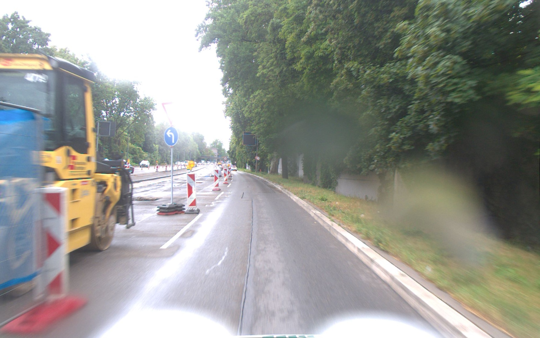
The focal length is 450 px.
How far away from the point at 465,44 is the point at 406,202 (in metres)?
9.27

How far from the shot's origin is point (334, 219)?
465 inches

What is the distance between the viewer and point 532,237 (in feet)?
44.9

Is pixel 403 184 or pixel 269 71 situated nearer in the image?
pixel 403 184

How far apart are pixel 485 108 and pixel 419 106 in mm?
1478

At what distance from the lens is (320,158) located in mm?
34084

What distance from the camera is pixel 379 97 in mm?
13366

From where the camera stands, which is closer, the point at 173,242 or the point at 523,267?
the point at 523,267

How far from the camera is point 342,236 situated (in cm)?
975

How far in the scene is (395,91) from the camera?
42.1 feet

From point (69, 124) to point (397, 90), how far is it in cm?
902

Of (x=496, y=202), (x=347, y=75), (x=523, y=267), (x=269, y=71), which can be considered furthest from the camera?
(x=269, y=71)

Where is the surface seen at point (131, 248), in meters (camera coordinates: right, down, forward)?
(-2.71, 1.48, 8.59)

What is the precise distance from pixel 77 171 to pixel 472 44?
7.33 m

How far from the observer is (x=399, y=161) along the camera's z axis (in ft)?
42.8

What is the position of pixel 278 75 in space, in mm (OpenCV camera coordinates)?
(343, -7144, 37426)

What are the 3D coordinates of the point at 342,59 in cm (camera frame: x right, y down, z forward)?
(227, -338, 1516)

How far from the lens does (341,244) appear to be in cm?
915

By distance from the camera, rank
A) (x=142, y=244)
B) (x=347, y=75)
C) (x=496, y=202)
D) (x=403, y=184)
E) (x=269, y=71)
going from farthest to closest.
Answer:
(x=269, y=71) > (x=403, y=184) > (x=347, y=75) > (x=496, y=202) > (x=142, y=244)

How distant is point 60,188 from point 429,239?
6.54m

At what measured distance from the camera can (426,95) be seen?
11613 mm

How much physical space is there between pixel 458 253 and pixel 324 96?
25.0 meters

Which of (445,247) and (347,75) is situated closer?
(445,247)
